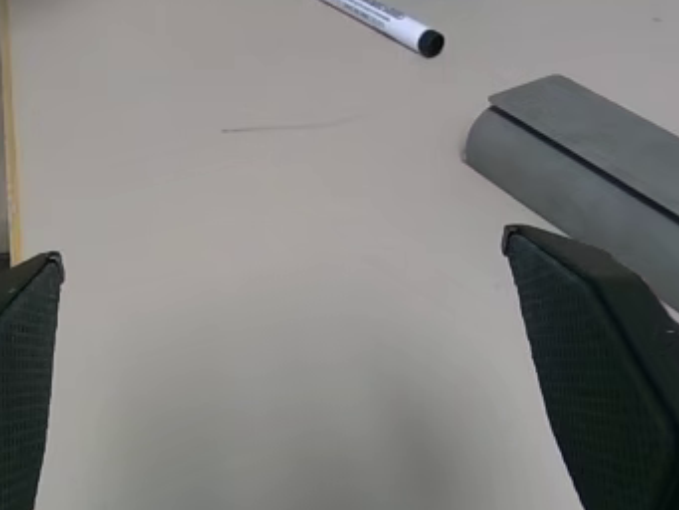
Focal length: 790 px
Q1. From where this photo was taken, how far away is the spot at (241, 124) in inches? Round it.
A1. ~15 inches

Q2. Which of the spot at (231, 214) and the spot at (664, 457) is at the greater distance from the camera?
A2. The spot at (231, 214)

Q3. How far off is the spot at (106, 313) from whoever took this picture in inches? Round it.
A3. ~11 inches

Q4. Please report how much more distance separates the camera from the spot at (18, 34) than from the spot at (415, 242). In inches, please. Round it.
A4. ~5 inches

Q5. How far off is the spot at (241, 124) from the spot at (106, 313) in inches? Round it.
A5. ~5 inches

